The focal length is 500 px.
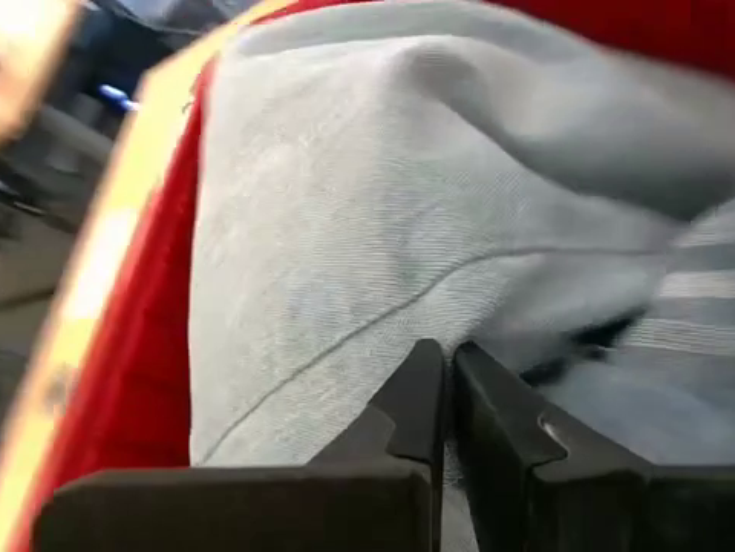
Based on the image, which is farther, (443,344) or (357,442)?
(443,344)

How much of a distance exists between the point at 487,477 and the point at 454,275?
0.05 m

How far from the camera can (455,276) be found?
0.373 ft

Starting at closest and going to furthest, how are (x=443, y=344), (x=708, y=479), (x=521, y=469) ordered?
(x=708, y=479) → (x=521, y=469) → (x=443, y=344)

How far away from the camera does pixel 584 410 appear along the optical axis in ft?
0.37

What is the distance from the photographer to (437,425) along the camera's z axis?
0.230ft

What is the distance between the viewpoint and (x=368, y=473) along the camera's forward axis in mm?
35

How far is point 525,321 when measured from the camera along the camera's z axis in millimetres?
112

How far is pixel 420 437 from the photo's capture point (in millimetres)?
64

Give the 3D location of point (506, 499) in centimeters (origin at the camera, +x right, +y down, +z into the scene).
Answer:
(1.9, 3.0, 6.6)

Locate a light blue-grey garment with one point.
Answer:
(365, 230)

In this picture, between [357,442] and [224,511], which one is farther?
[357,442]

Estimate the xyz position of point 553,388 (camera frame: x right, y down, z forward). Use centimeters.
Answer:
(4.5, 2.7, 11.6)

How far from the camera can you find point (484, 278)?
112 millimetres

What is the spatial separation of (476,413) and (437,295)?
0.126ft

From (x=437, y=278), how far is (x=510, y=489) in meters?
0.06

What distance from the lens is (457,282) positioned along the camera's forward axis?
11.3 cm

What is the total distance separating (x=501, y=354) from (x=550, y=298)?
0.02 metres
